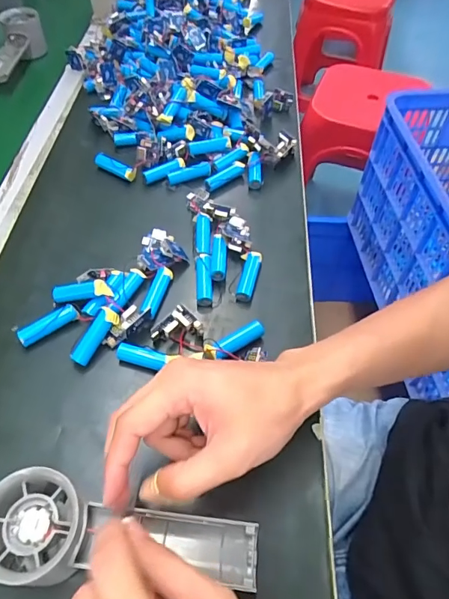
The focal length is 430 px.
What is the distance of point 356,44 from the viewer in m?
1.614

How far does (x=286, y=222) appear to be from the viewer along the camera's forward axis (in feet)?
1.487

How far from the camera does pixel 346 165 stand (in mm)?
1430

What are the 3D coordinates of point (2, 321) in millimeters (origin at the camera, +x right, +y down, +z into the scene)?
(-198, 19, 376)

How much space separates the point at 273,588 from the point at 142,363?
0.177 metres

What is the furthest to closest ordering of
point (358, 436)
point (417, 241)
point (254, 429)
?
point (417, 241)
point (358, 436)
point (254, 429)

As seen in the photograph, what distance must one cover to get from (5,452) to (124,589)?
17.5 cm

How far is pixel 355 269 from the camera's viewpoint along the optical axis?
1.100 meters

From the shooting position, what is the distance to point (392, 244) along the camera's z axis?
0.824 m

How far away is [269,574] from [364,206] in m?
0.776

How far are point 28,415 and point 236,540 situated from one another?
180 millimetres

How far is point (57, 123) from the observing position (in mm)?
536

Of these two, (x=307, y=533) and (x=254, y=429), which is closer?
(x=254, y=429)

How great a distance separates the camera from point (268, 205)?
467 mm

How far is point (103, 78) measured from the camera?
54.2 centimetres

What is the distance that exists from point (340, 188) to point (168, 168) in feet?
3.895

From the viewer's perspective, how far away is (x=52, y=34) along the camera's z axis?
1047 millimetres

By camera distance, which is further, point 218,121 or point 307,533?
point 218,121

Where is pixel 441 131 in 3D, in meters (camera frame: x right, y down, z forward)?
(0.420, -0.329, 0.851)

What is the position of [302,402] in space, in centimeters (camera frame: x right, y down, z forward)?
(4.7, 6.3, 27.1)

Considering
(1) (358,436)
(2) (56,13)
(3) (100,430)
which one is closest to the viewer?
(3) (100,430)

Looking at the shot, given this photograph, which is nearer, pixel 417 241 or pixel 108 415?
pixel 108 415

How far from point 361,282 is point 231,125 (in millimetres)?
722
